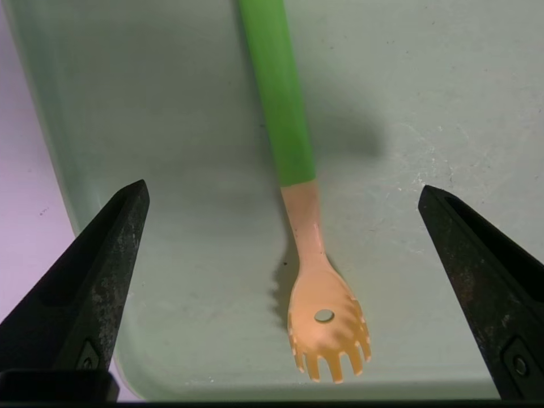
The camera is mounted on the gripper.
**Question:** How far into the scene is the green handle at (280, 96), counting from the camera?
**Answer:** About 12.8 centimeters

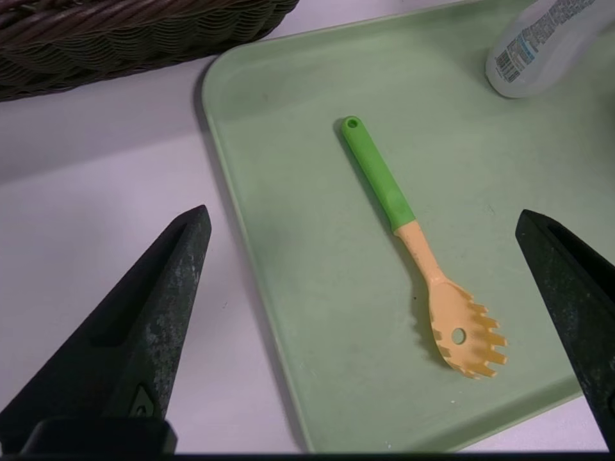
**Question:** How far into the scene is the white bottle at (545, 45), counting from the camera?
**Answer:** About 22.8 centimeters

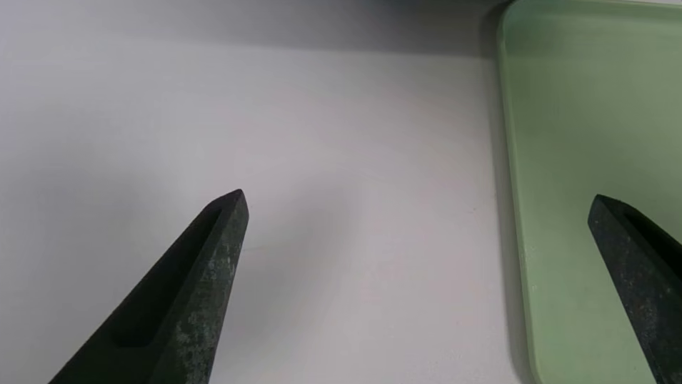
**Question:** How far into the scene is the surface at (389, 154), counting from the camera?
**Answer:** About 27.5 centimeters

